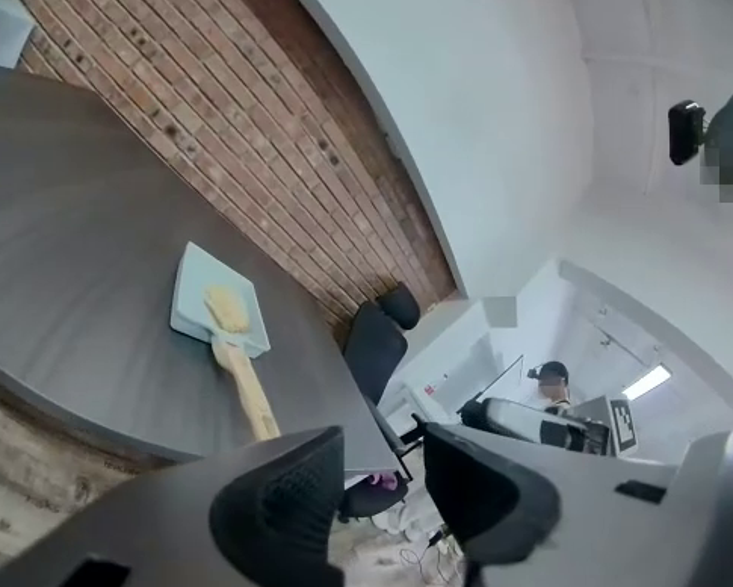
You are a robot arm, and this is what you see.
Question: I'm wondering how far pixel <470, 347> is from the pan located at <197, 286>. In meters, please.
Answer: 1.750m

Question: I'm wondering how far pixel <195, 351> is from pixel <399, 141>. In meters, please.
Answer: 0.896m

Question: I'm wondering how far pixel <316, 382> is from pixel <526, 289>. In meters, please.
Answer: 1.406m

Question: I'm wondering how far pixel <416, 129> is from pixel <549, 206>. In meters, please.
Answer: 1.239m

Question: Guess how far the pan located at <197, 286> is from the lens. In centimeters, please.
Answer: 33.7cm

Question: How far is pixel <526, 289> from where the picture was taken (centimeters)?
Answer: 127.6cm

